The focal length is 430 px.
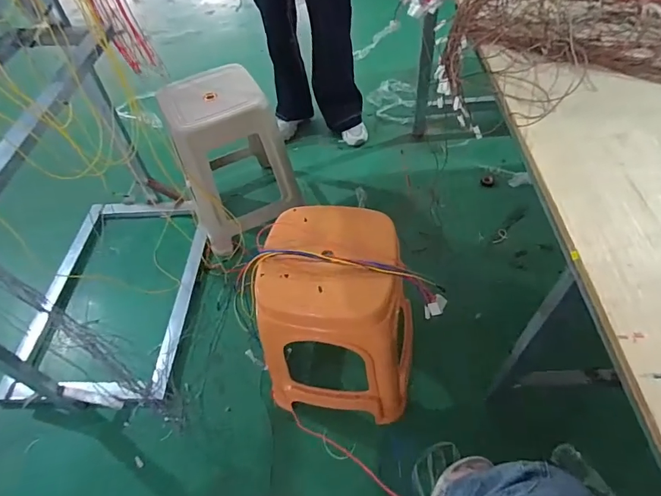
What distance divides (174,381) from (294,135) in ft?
3.626

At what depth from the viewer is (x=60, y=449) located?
1162mm

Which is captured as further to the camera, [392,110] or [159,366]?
[392,110]

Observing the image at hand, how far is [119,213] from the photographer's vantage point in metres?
1.481

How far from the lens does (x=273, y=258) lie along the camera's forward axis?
32.74 inches

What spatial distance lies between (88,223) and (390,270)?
45.36 inches

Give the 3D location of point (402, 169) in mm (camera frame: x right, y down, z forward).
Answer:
(281, -304, 1659)

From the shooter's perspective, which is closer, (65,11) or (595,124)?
(595,124)

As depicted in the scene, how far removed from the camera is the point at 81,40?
1150mm

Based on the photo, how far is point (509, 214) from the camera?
1.410 m

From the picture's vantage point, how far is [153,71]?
1283mm

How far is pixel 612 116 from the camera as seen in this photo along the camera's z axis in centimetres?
64.4

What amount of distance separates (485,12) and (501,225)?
730 mm

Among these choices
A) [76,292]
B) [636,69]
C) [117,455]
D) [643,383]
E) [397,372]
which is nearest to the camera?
[643,383]

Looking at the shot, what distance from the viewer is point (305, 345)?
114.7cm

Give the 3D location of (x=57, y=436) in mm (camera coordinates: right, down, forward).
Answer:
(-736, 508, 1152)

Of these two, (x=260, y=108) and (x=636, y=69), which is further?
(x=260, y=108)

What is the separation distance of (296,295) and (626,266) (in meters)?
0.523

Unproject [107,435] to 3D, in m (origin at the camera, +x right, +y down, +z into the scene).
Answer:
(-0.572, 0.482, 1.097)

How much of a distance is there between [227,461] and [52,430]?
1.667 ft

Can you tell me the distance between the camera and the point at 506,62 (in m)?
0.745

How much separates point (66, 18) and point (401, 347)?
120.3cm

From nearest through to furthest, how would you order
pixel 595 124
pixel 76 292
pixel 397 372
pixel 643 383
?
pixel 643 383 < pixel 595 124 < pixel 397 372 < pixel 76 292
